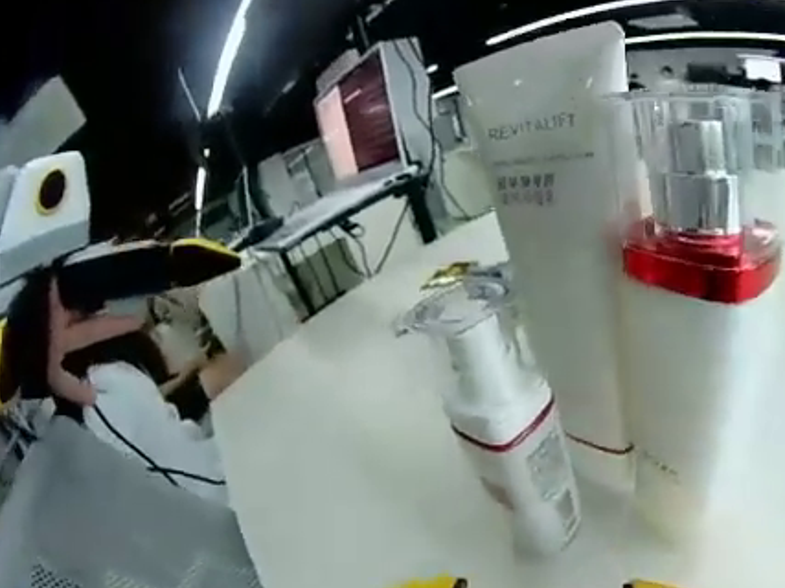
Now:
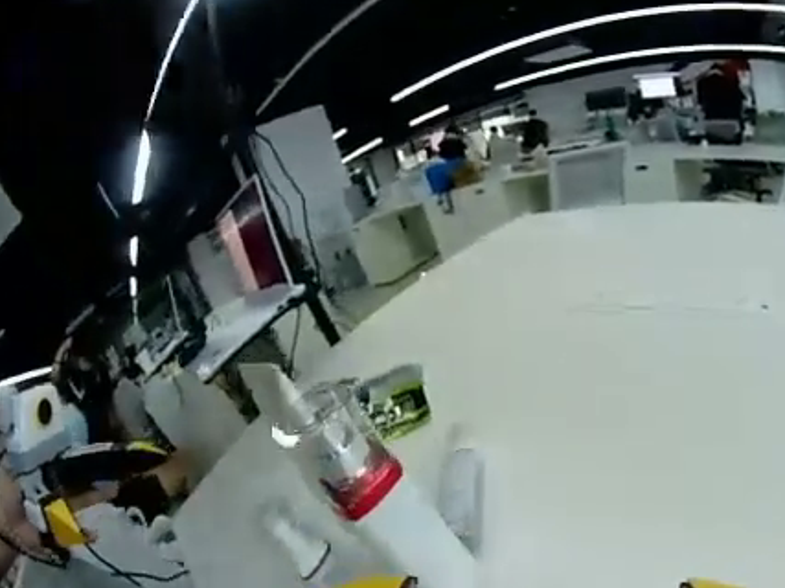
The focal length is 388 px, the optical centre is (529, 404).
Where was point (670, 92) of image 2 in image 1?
[775, 78]
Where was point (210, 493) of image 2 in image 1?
[267, 374]
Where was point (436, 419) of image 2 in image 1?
hidden
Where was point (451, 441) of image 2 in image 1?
hidden
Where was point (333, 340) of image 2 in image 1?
[428, 239]
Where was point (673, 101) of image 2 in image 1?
[778, 87]
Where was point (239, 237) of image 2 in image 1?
[343, 116]
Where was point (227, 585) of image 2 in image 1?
[273, 483]
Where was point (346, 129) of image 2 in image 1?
[438, 66]
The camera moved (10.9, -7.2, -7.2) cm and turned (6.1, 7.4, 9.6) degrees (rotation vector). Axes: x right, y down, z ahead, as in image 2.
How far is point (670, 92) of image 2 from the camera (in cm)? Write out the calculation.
Same point in image 1: (775, 78)
Lens distortion: too large to triangulate
Estimated depth: about 340.4 cm
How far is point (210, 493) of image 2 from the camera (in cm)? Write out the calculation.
Same point in image 1: (267, 374)
Lens distortion: too large to triangulate
Estimated depth: about 42.3 cm
